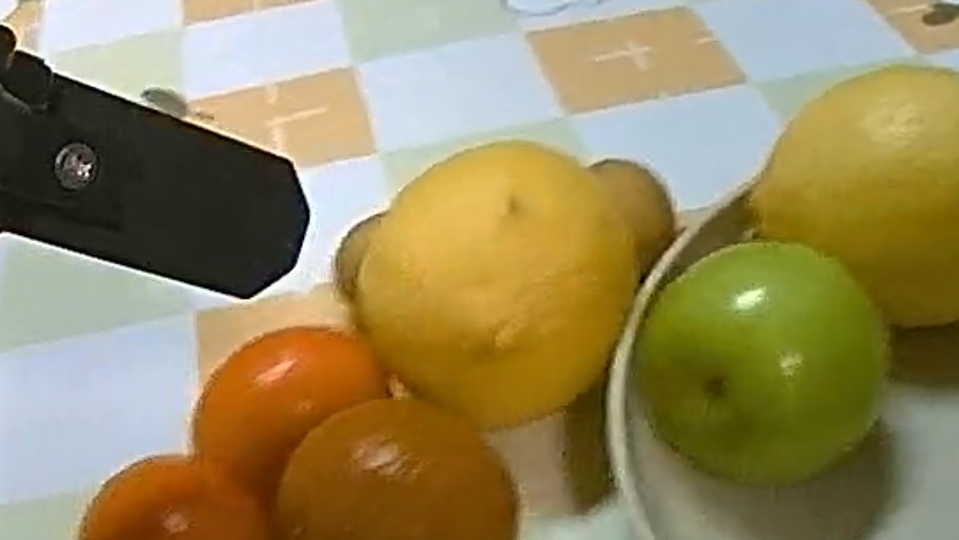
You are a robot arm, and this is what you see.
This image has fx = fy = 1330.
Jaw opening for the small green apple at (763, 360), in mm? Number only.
48
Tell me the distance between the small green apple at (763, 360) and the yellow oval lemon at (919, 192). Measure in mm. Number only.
53
